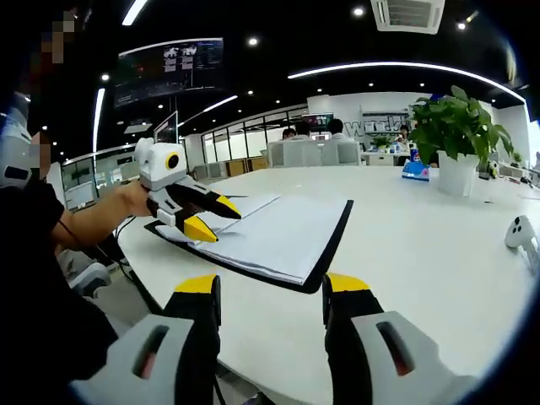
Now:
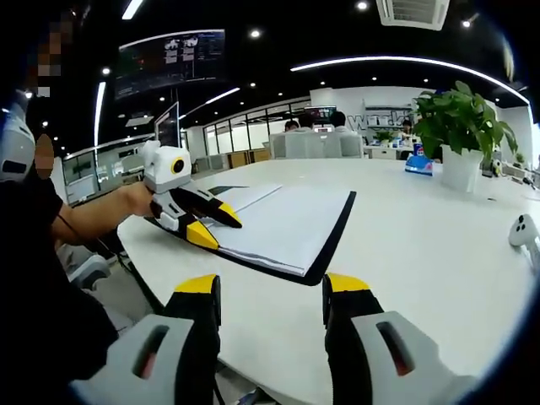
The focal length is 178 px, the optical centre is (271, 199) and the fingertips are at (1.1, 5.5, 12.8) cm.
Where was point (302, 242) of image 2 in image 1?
[300, 251]
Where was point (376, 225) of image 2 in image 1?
[373, 233]
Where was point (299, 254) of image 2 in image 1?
[297, 263]
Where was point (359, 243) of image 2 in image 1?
[356, 250]
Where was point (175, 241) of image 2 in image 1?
[175, 251]
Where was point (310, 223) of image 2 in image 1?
[309, 232]
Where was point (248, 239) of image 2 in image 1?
[248, 248]
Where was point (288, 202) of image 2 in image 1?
[286, 211]
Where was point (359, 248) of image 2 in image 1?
[356, 255]
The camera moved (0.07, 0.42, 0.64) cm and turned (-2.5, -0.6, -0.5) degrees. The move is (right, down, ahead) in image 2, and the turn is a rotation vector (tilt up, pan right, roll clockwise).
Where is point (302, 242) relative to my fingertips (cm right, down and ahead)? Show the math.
Same point in image 1: (300, 251)
Lens distortion: small
Corrected for the turn = (300, 251) rotated by (2.5, 0.6, 0.5) degrees = (301, 243)
Disparity in x = 301 − 302 = -1 px, too small to triangulate
Depth ≈ 22.4 cm
Right of the camera ≈ 4.0 cm
Down from the camera ≈ 5.6 cm
Offset = (right, down, depth) − fingertips = (4.0, 5.6, 22.4) − (1.1, 5.5, 12.8) = (2.9, 0.1, 9.6) cm
Would closing now pinch that exact spot? no
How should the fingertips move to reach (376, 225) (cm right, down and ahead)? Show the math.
Same point in image 1: (373, 233)
Lens distortion: too large to triangulate
Depth ≈ 23.8 cm
Right of the camera ≈ 16.3 cm
Down from the camera ≈ 4.0 cm
Offset = (right, down, depth) − fingertips = (16.3, 4.0, 23.8) − (1.1, 5.5, 12.8) = (15.2, -1.5, 11.0) cm
Would closing now pinch that exact spot? no
